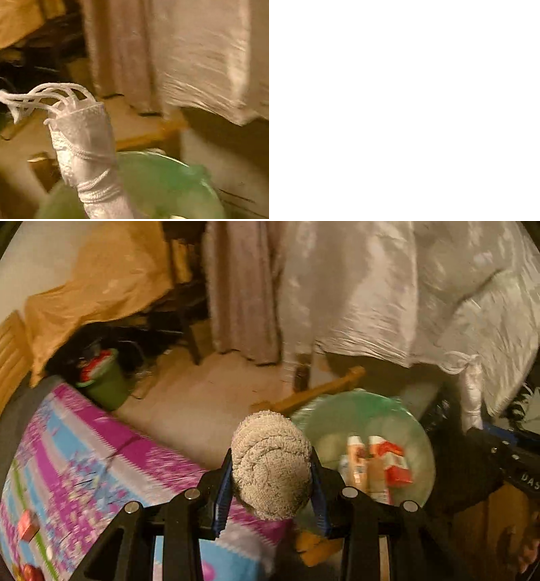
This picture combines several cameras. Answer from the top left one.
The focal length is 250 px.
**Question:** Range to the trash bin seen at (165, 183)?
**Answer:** approximately 376 mm

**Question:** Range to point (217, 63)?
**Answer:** approximately 369 mm

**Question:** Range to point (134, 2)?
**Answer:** approximately 1093 mm

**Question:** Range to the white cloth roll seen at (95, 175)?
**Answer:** approximately 112 mm

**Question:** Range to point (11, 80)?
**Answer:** approximately 1497 mm

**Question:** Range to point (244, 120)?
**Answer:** approximately 350 mm

